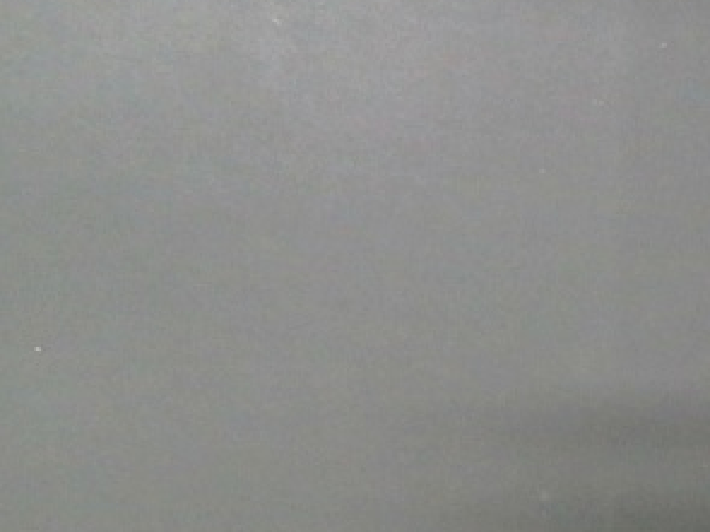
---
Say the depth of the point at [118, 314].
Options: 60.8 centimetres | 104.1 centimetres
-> 60.8 centimetres
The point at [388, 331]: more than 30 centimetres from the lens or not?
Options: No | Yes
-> Yes
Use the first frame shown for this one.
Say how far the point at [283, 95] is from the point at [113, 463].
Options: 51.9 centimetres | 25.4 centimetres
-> 25.4 centimetres
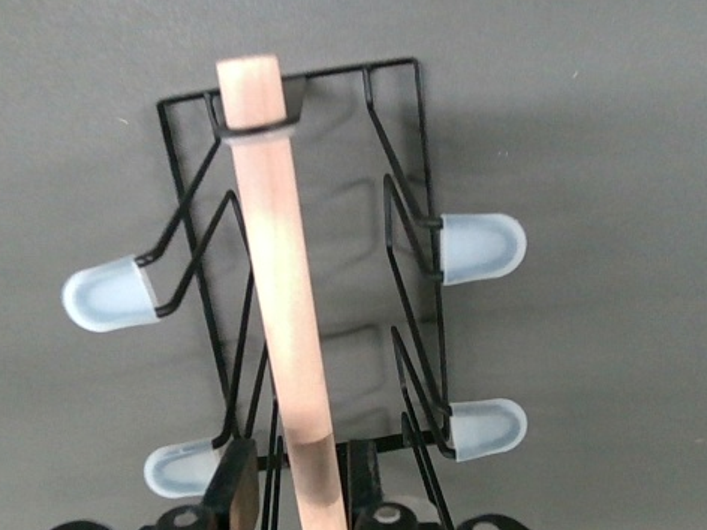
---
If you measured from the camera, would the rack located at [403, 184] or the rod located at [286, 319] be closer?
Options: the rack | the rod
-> the rod
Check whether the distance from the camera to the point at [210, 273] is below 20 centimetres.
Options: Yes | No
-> No
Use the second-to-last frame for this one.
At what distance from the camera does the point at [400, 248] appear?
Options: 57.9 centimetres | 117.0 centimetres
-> 57.9 centimetres
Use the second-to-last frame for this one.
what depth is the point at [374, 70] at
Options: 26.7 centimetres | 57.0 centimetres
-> 57.0 centimetres
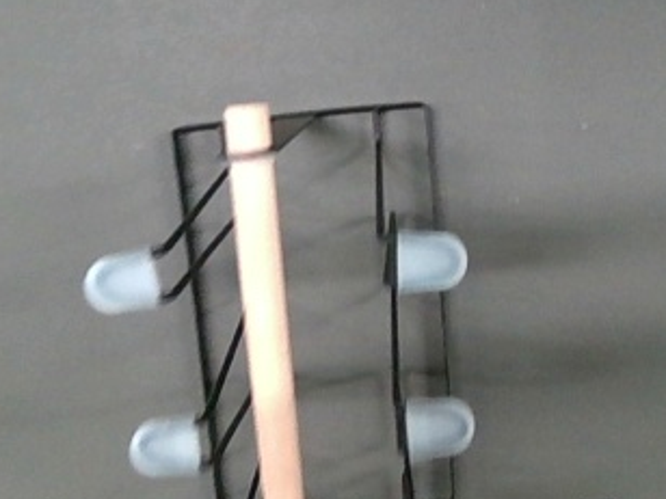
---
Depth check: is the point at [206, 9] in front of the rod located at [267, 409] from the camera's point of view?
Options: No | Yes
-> No
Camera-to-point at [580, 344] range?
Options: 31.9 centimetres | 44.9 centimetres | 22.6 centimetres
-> 44.9 centimetres
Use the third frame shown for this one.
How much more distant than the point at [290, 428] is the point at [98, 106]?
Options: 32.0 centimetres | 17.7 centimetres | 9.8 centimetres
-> 17.7 centimetres
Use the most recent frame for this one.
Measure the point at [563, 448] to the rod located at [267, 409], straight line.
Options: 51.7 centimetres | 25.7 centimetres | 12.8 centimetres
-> 25.7 centimetres
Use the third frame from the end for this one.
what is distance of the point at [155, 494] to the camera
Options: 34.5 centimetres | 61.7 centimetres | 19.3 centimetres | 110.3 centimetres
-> 61.7 centimetres
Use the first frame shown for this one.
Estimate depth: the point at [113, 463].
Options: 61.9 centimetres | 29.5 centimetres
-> 61.9 centimetres
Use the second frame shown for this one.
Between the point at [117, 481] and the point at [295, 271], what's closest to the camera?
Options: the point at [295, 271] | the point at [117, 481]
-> the point at [295, 271]
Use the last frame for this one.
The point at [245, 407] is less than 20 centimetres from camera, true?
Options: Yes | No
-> No
